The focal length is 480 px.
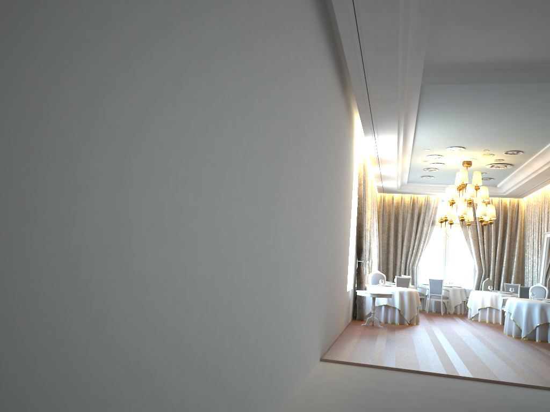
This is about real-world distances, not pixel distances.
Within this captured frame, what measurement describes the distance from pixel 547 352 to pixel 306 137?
6.99 meters

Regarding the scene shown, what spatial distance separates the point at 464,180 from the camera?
482 inches

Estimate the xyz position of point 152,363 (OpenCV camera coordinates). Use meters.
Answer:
(-0.52, 0.67, 2.02)

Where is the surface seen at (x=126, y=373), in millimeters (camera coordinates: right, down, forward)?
(-568, 640, 1821)

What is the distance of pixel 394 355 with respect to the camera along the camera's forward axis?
7.37m

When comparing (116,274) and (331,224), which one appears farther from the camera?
(331,224)

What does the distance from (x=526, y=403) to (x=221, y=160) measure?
4771mm

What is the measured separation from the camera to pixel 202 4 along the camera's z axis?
7.69 ft

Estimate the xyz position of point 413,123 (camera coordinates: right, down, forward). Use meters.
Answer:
(2.79, -1.67, 9.59)

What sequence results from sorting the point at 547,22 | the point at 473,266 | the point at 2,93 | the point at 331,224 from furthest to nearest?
the point at 473,266
the point at 331,224
the point at 547,22
the point at 2,93

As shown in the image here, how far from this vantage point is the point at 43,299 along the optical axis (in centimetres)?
137

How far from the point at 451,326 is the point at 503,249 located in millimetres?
6360

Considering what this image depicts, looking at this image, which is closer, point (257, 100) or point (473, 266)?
point (257, 100)

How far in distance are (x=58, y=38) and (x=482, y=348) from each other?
9.15 m

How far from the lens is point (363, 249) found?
11918 millimetres

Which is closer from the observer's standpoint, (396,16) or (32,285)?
(32,285)

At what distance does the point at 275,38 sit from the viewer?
12.1ft

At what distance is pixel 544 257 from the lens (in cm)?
1330

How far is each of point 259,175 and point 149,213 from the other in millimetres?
1567

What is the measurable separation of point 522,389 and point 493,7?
4.74 meters

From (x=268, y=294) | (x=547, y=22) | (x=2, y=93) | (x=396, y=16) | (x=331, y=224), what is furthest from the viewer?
(x=331, y=224)

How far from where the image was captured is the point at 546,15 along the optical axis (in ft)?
19.1

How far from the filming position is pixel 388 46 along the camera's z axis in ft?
19.3
